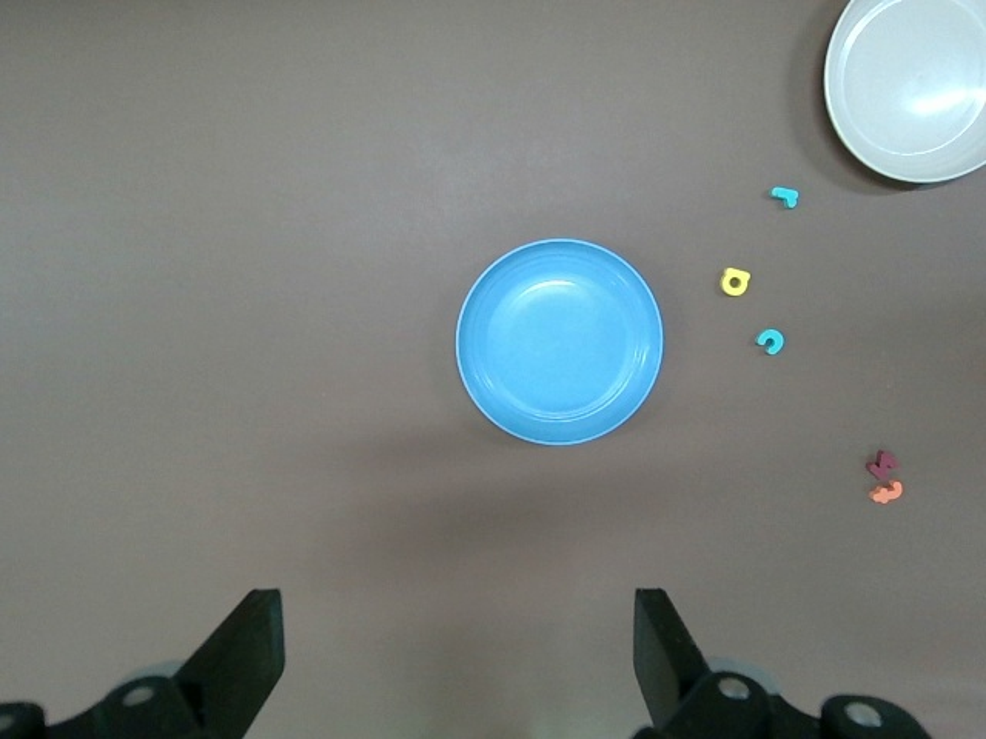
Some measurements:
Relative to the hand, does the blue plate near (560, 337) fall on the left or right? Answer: right
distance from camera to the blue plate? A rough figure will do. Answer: 584 millimetres
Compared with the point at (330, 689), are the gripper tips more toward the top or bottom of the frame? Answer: top
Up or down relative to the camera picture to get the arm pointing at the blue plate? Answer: up
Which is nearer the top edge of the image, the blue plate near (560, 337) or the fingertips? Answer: the blue plate near (560, 337)
